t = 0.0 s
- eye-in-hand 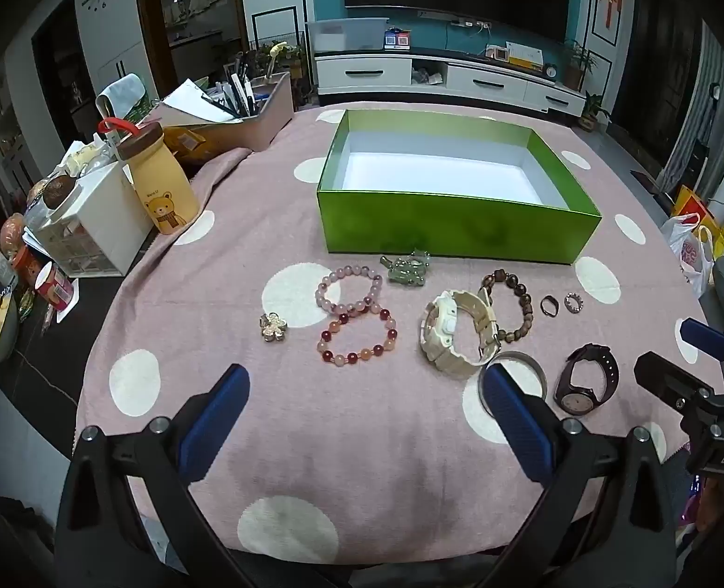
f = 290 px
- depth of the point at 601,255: 26.8 centimeters
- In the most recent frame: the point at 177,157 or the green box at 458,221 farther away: the point at 177,157
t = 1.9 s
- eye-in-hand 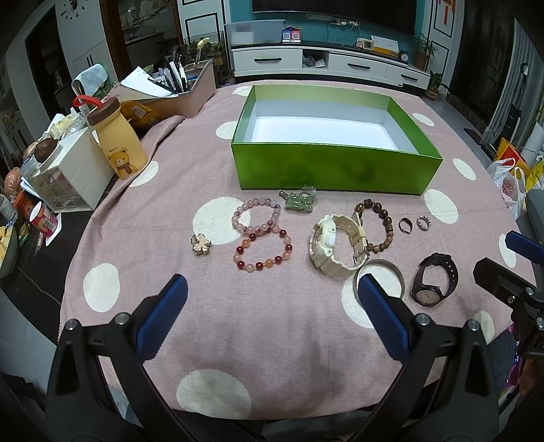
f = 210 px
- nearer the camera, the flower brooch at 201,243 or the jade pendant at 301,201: the flower brooch
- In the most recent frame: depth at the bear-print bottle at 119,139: 25.6 centimeters
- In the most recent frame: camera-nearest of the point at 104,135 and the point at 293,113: the point at 104,135
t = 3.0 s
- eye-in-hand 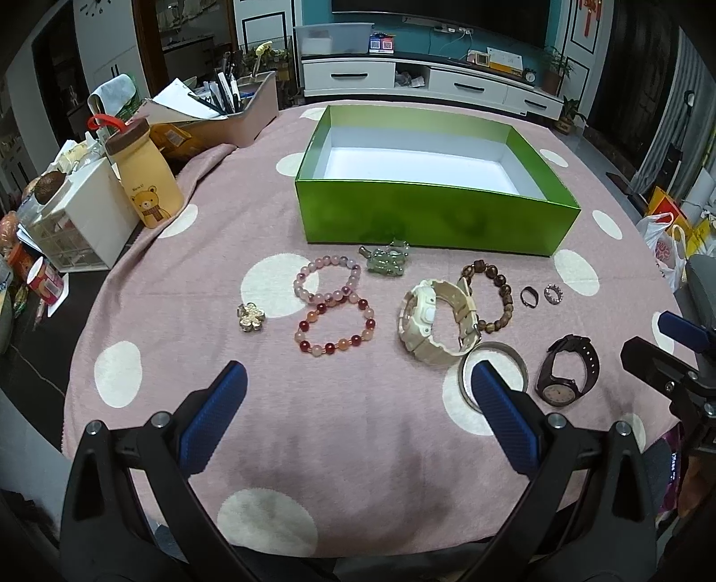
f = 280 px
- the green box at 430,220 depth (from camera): 23.2 centimeters
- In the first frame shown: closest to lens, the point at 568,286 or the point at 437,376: the point at 437,376
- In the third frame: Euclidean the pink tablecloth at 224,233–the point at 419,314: 22.6 centimeters
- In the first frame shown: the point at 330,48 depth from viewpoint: 125.7 centimeters
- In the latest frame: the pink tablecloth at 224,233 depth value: 27.6 centimeters
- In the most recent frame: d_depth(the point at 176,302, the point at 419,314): 4.7 centimeters
